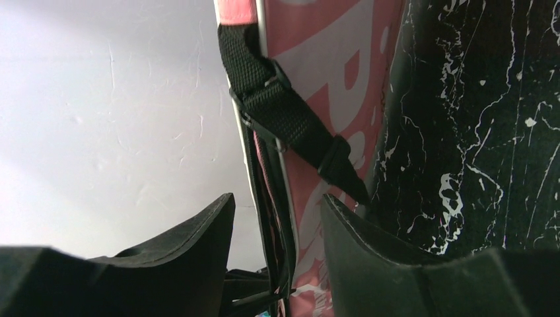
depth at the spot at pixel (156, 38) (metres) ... 0.674
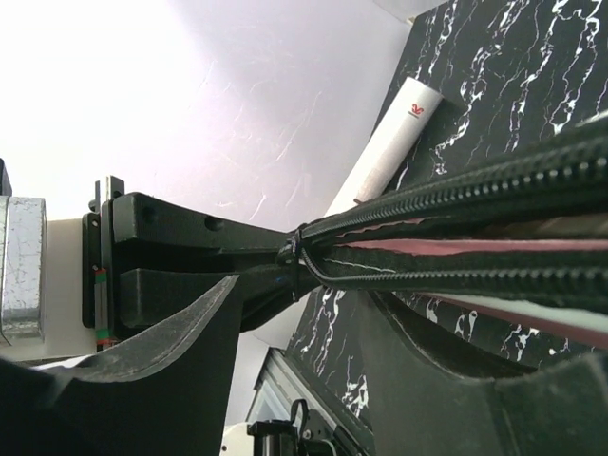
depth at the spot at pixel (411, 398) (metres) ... 0.077
